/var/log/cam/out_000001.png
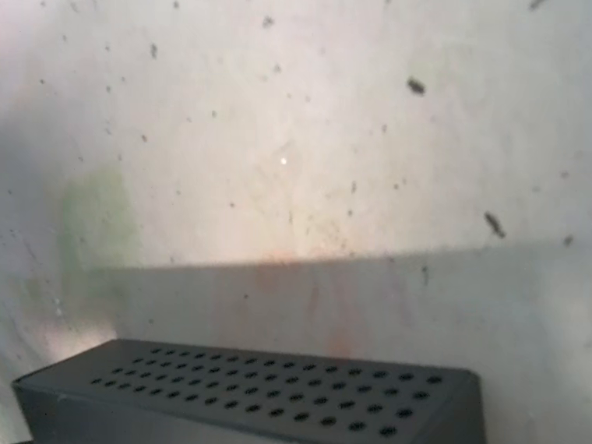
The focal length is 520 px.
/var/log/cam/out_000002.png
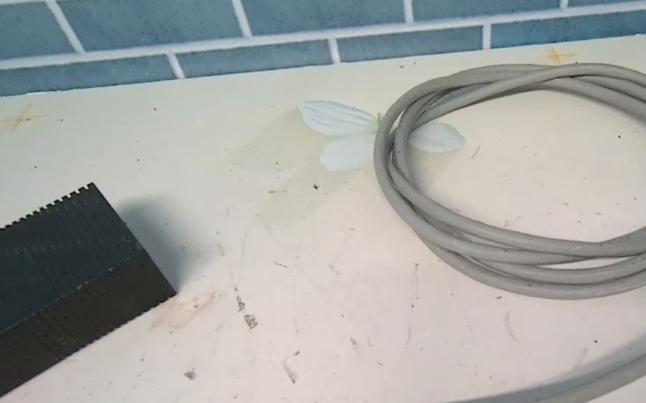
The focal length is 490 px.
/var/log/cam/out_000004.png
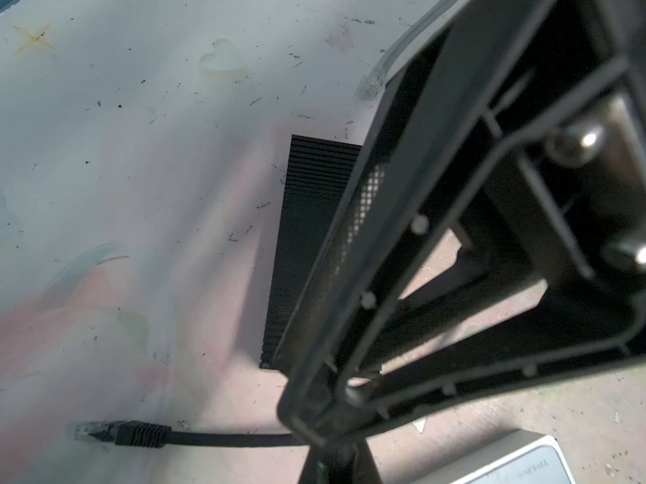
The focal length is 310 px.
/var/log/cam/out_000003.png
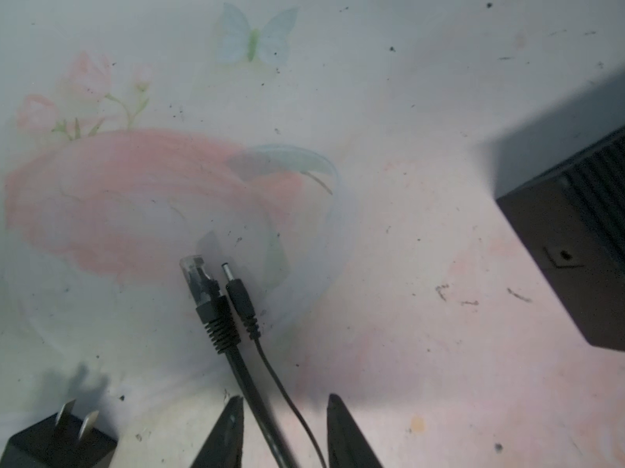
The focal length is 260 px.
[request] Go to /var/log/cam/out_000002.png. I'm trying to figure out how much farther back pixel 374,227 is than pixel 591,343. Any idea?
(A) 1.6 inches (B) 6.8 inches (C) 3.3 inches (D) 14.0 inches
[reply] (C)
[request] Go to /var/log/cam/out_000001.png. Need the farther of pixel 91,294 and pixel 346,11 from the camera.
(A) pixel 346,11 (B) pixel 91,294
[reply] (B)
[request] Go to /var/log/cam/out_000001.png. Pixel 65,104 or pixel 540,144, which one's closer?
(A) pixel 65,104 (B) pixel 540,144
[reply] (B)
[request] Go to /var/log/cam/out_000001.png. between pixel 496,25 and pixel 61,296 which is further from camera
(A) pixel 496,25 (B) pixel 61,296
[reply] (B)
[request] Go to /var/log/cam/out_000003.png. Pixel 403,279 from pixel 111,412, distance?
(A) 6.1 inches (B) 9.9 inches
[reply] (A)
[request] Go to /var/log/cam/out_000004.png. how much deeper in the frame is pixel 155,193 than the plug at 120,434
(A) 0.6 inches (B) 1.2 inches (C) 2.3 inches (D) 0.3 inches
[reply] (C)
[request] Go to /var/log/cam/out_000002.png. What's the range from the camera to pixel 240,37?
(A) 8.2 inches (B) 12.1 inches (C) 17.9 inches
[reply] (C)
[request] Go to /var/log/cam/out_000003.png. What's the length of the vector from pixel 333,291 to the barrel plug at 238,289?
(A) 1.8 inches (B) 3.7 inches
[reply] (A)
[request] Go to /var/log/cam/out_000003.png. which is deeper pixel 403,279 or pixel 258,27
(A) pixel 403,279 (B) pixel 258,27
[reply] (B)
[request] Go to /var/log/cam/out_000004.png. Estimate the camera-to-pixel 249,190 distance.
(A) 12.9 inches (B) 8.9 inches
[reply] (B)
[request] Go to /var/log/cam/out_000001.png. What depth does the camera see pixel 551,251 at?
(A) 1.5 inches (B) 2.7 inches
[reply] (B)
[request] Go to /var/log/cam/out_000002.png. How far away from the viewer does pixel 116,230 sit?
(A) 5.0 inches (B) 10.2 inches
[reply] (B)
